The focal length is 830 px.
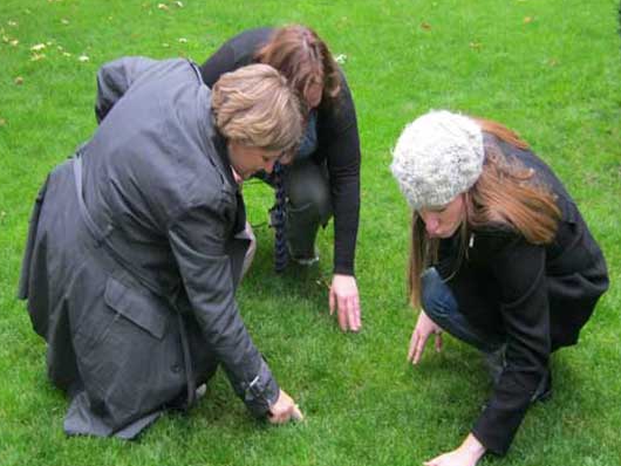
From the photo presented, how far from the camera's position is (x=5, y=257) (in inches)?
163

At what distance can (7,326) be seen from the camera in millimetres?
3594

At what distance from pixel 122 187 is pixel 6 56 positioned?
5.39 meters

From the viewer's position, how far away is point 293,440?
2882 millimetres

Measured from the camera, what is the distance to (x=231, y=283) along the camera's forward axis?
2.69 metres

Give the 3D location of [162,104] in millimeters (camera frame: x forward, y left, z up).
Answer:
(2612, 468, 405)

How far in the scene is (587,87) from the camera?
624 cm

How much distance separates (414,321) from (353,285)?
0.41 metres

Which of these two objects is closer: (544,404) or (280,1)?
(544,404)

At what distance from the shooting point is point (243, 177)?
9.16ft

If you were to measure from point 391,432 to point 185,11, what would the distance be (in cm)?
676

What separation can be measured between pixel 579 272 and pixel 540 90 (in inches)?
147

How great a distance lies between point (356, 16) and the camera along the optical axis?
831 centimetres

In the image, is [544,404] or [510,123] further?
[510,123]

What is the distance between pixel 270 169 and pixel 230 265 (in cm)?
37

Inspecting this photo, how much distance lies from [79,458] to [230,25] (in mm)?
6106

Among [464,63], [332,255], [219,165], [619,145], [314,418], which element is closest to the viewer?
[219,165]

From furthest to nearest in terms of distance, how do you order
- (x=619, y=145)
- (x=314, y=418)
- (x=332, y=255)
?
(x=619, y=145), (x=332, y=255), (x=314, y=418)

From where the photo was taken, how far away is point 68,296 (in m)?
2.76

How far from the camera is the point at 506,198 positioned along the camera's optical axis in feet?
7.82

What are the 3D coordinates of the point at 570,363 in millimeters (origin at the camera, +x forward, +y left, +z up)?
(3297, -1039, -523)

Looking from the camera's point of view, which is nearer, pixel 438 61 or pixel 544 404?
pixel 544 404

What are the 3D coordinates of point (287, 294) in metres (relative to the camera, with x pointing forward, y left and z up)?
(3.86, 0.11, -0.29)
